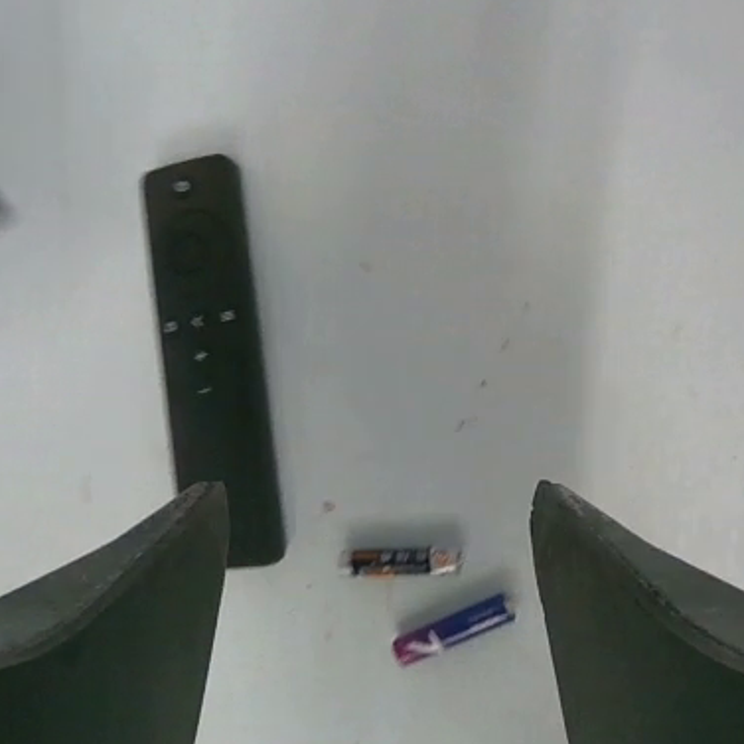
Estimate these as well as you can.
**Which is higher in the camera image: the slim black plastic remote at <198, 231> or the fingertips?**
the slim black plastic remote at <198, 231>

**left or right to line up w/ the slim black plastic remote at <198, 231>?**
left

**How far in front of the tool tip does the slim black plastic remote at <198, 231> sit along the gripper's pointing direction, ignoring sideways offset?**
15.2cm

